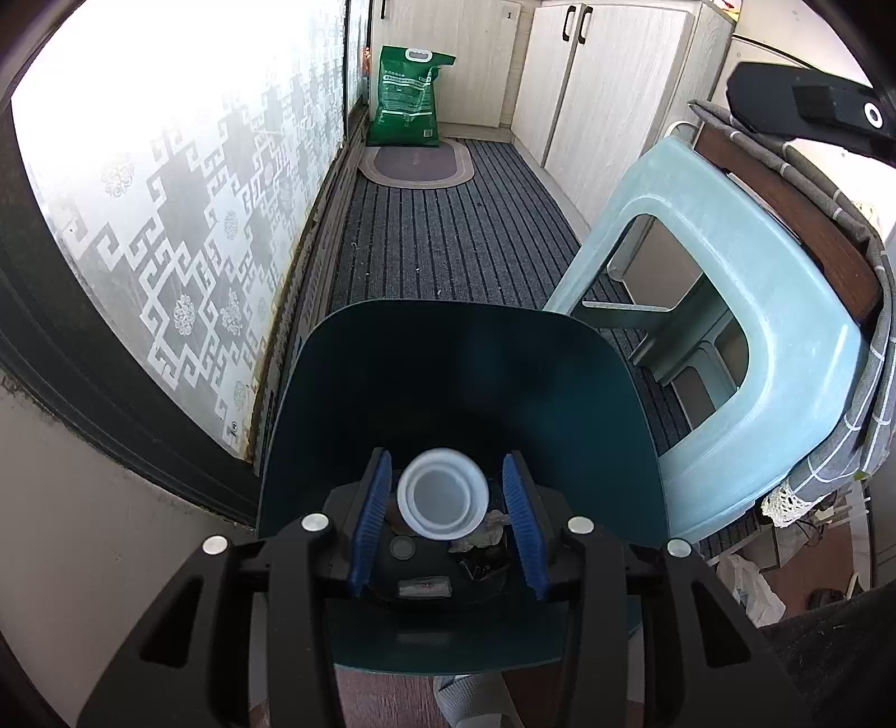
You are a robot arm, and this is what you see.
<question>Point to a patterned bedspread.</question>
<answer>no patterned bedspread visible</answer>
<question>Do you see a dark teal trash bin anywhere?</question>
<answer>yes</answer>
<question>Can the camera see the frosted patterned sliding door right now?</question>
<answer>yes</answer>
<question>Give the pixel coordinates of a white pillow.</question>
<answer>not in the image</answer>
